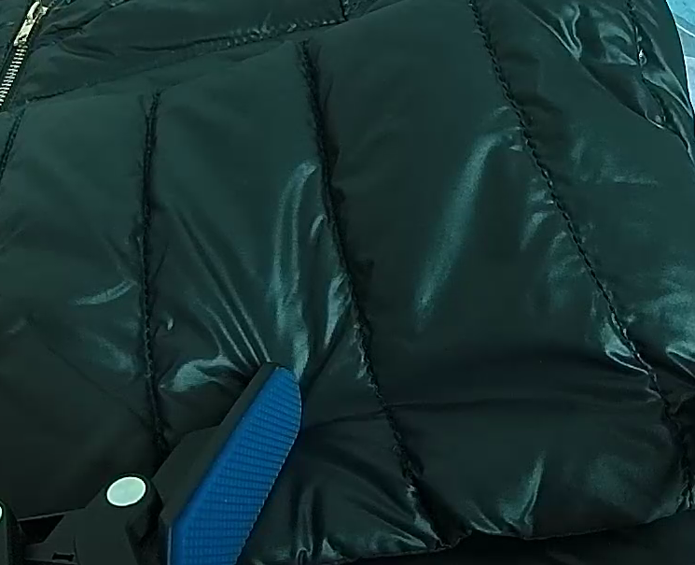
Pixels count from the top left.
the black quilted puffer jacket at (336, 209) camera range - 130 mm
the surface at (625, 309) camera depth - 105 mm
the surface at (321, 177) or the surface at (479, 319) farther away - the surface at (321, 177)
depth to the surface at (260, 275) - 124 mm
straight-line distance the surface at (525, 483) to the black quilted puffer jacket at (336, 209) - 71 mm
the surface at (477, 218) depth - 119 mm
